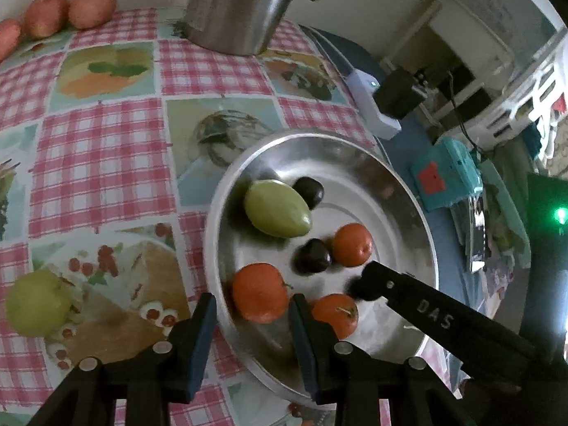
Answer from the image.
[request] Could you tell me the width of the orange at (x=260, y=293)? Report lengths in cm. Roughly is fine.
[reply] About 3 centimetres across.
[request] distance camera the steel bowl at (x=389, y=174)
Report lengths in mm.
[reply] 232 millimetres.
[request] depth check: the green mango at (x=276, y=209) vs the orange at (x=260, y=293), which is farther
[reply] Probably the green mango.
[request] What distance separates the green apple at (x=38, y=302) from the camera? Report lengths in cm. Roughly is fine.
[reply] I'd say 10 centimetres.
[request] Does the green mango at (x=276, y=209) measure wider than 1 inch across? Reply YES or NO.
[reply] YES
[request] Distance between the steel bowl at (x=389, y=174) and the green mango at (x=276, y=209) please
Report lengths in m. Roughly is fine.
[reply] I get 0.15 metres.
